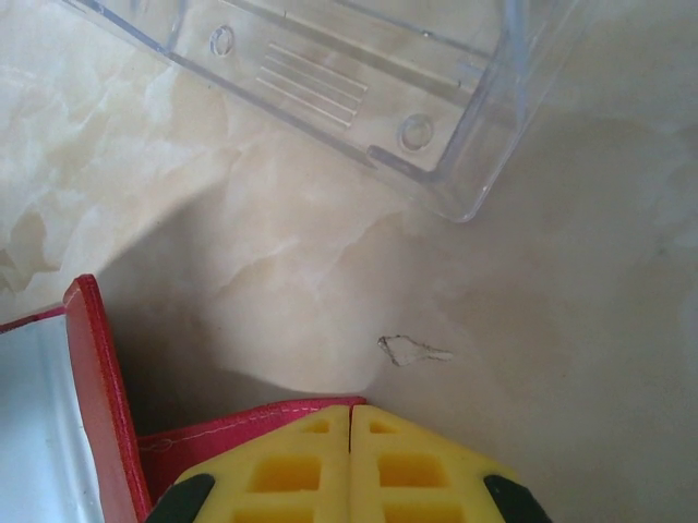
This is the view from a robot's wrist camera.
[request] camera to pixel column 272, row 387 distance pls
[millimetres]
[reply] about 115 mm
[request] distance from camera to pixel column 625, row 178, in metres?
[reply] about 0.075 m
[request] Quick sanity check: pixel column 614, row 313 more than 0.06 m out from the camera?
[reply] yep
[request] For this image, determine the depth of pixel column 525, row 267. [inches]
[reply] about 3.3 in
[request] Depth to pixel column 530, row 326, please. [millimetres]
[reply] about 84 mm
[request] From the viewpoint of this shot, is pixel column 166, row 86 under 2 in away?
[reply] nope
